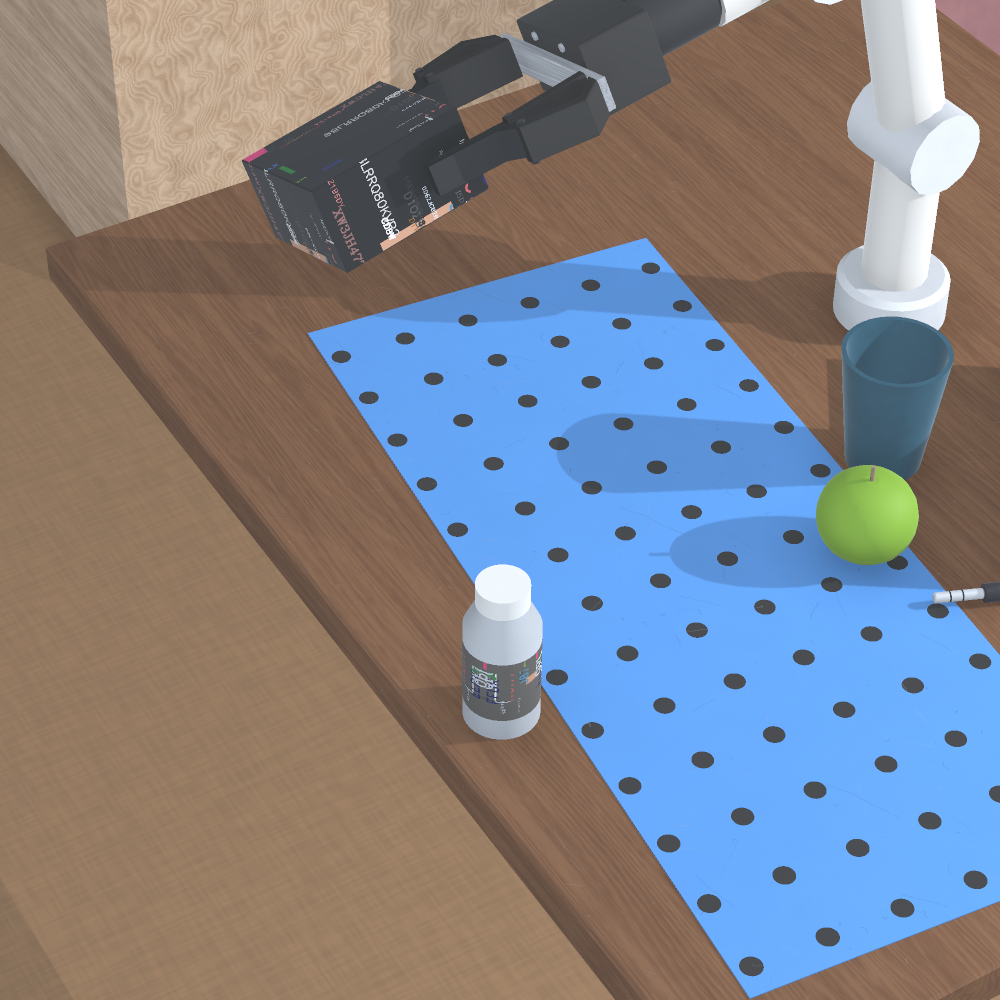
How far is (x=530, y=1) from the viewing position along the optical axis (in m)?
3.070

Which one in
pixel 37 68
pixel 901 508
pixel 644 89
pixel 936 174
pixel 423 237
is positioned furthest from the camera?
pixel 37 68

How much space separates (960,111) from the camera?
1635 mm

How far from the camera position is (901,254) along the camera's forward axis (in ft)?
5.566

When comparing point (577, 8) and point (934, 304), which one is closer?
point (577, 8)

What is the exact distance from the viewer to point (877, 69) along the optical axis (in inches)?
63.11

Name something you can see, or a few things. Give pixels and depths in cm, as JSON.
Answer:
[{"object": "box", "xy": [359, 175], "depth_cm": 136.1}, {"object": "plug", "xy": [982, 593], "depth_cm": 155.0}]

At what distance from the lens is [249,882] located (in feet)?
7.981

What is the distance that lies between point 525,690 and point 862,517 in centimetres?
23.3

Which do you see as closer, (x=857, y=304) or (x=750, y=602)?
(x=750, y=602)

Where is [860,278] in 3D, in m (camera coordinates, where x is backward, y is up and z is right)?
(-1.726, 0.143, 0.232)

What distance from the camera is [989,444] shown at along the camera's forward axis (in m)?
1.661

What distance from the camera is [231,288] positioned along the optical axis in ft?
5.806

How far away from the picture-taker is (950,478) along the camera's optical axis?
1637 mm

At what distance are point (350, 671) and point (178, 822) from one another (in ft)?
0.811

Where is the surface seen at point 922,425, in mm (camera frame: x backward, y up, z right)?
(-1601, 44, 252)

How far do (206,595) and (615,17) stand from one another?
1.391m

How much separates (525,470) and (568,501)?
3.8cm
